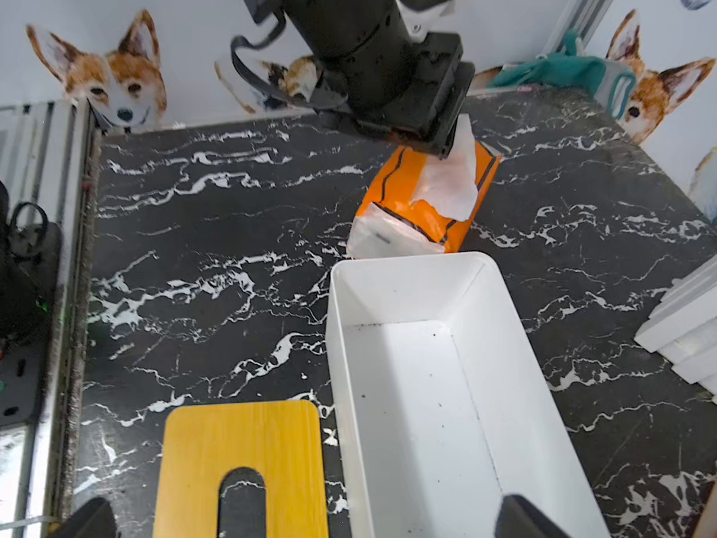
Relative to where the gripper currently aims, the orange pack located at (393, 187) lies 7.6 centimetres right and 0.2 centimetres up.
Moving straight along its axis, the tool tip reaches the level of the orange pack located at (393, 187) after 31.0 centimetres.
